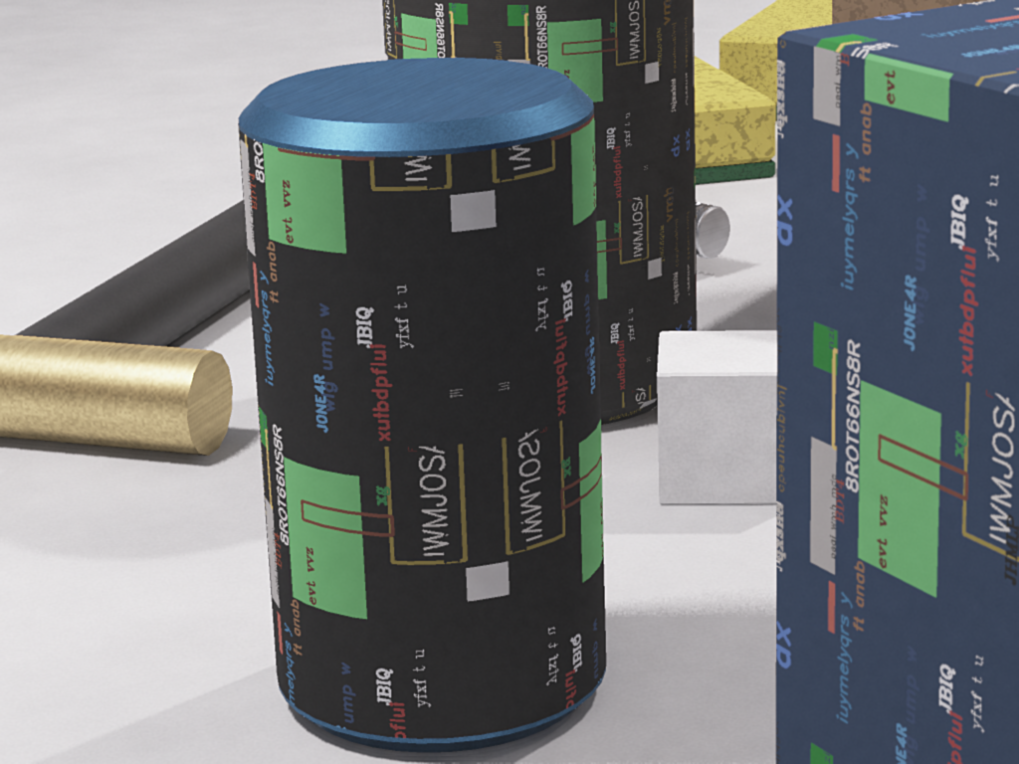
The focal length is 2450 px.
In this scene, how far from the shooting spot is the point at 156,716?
0.48 m

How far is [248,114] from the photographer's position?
447mm

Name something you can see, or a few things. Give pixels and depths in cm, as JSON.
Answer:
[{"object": "cube", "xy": [716, 417], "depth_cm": 57.2}]

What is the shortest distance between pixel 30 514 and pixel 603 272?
6.06 inches

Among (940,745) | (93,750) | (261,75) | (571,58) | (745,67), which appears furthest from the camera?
(261,75)

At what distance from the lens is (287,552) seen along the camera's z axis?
0.46 m

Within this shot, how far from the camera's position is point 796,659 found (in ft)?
1.02

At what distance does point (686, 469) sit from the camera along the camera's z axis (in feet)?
1.89

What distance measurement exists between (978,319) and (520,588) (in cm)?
19.8

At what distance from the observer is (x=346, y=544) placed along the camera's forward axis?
0.45 m

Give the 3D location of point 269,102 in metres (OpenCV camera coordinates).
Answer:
(-0.044, -0.051, 0.445)

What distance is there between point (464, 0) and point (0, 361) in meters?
0.15

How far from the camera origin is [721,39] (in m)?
0.96

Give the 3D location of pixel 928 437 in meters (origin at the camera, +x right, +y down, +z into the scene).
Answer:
(0.048, 0.006, 0.280)

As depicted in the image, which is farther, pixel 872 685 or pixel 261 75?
pixel 261 75

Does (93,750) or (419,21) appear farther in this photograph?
(419,21)

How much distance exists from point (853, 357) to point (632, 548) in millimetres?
270

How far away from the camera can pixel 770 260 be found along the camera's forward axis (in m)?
0.78
